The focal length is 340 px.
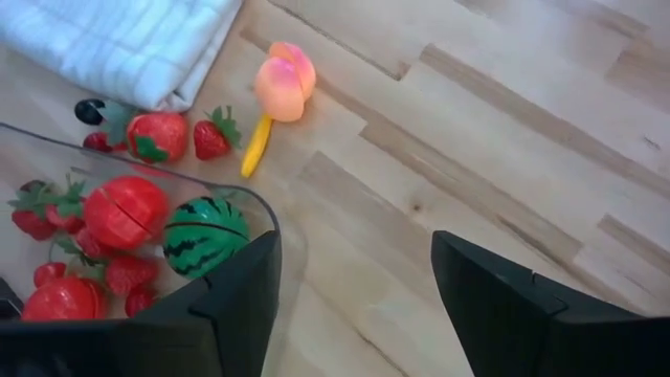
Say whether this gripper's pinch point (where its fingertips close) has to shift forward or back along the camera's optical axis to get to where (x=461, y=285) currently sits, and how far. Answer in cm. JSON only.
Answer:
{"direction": "back", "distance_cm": 2.1}

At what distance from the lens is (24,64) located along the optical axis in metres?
0.36

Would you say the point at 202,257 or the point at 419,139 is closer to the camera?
the point at 202,257

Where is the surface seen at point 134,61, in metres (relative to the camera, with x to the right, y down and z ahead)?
(-0.174, -0.110, 0.294)

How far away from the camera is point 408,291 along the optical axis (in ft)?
0.85

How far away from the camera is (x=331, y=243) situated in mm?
274

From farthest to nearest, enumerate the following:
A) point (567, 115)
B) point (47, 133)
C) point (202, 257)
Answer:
1. point (47, 133)
2. point (567, 115)
3. point (202, 257)

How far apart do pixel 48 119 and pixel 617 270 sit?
0.52 meters

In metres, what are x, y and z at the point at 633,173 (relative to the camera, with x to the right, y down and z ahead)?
(0.219, -0.010, 0.246)

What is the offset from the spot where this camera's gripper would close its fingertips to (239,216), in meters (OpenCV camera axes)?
(-0.080, 0.003, 0.141)

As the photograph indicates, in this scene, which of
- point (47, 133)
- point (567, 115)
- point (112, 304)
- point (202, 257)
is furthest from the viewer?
point (47, 133)

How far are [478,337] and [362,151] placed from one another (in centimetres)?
21.3

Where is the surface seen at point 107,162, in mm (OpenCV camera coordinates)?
(-215, -23, 321)

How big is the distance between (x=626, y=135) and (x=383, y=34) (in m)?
0.20

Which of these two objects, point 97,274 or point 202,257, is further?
point 97,274

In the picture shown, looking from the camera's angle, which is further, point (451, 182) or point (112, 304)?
point (112, 304)

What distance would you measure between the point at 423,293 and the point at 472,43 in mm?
209

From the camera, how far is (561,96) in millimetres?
265

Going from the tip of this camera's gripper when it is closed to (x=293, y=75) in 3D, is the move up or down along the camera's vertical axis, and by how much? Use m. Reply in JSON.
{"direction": "up", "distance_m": 0.104}

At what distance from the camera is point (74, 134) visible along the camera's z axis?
33.4 centimetres

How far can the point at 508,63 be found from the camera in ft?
0.91

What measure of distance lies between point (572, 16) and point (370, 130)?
7.41 inches

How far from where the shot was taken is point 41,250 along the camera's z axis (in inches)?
12.38

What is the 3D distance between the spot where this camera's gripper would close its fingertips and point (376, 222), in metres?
0.16

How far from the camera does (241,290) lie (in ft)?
0.22

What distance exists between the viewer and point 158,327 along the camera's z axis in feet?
0.13

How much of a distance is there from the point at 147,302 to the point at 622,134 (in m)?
0.39
